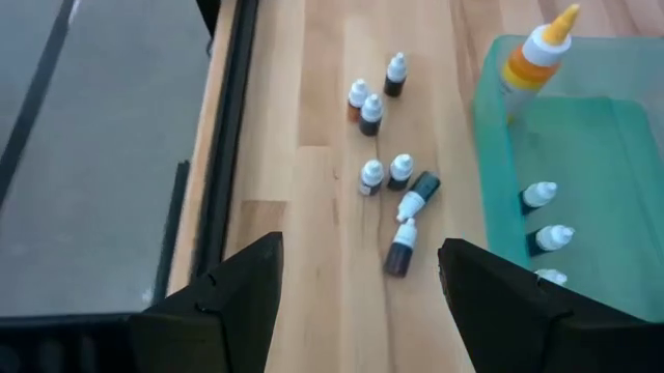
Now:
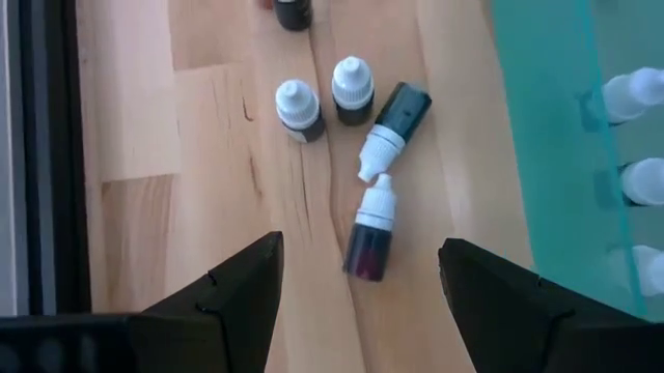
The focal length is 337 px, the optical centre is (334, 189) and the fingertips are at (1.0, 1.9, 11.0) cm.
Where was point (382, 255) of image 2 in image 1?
[406, 261]
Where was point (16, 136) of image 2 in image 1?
[209, 165]
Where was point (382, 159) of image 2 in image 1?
[411, 209]
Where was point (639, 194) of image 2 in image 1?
[545, 245]
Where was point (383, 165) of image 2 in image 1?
[411, 213]
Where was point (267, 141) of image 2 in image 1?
[345, 191]
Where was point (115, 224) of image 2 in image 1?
[247, 225]
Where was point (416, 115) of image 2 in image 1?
[432, 189]
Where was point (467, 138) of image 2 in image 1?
[459, 207]
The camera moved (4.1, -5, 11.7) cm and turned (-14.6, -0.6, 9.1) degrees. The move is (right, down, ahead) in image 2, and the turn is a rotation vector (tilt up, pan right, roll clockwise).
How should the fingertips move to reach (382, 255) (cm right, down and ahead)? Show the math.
In image 1: (406, 261)
Lens distortion: small
Corrected for the turn = (406, 261) rotated by (14.6, 0.6, -9.1) degrees = (412, 162)
Parallax in y = 162 - 255 = -93 px
Pixels from centre = 162 - 189 = -27 px
Depth = (focal length * move down - pixels from centre * move ahead) / parallax = (337 * (-5) - (-27) * 11.7) / (-93) = (-1685 - (-315.9)) / (-93) = -1369.1 / (-93) = 14.7 cm
Right of the camera = (x - centre x) * depth / focal length = (382 - 334) * 14.7 / 337 = 2.1 cm
Down from the camera = (y - centre y) * depth / focal length = (255 - 189) * 14.7 / 337 = 2.9 cm
Offset = (right, down, depth) - fingertips = (2.1, 2.9, 14.7) - (1.0, 1.9, 11.0) = (1.1, 1.0, 3.7) cm
If I closed now, would that point be between the fingertips? no
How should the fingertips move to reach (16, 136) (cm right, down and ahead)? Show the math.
In image 1: (209, 165)
Lens distortion: small
Corrected for the turn = (209, 165) rotated by (14.6, 0.6, -9.1) degrees = (198, 97)
Parallax in x = 198 - 16 = 182 px
Pixels from centre = 198 - 334 = -136 px
Depth = (focal length * move right - pixels from centre * move ahead) / parallax = (337 * 4.1 - (-136) * 11.7) / 182 = (1381.7 - (-1591.2)) / 182 = 2972.9 / 182 = 16.3 cm
Right of the camera: about -15.6 cm
Down from the camera: about -2.6 cm
Offset = (right, down, depth) - fingertips = (-15.6, -2.6, 16.3) - (1.0, 1.9, 11.0) = (-16.6, -4.5, 5.3) cm
If I closed now, would that point be between the fingertips? no
